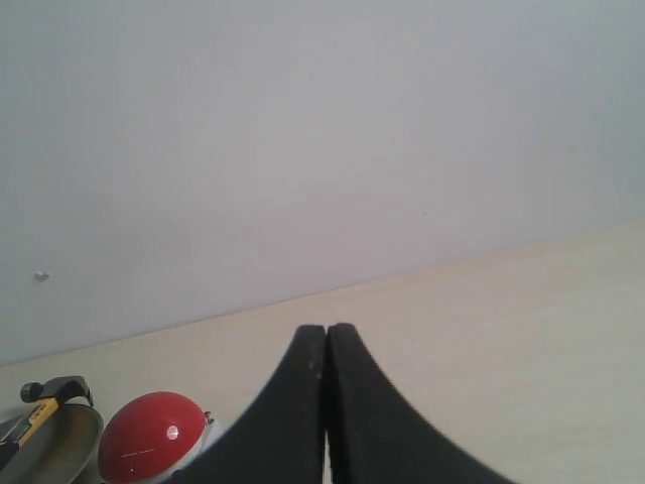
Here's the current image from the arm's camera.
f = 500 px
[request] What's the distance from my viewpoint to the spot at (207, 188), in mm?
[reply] It's roughly 681 millimetres from the lens.
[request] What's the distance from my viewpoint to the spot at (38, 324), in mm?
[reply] It's roughly 750 millimetres from the lens.
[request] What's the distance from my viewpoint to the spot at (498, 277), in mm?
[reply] It's roughly 662 millimetres from the lens.
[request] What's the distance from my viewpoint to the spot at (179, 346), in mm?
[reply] It's roughly 699 millimetres from the lens.
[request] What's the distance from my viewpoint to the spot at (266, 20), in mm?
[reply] It's roughly 603 millimetres from the lens.
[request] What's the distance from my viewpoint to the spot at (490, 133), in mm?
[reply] It's roughly 668 millimetres from the lens.
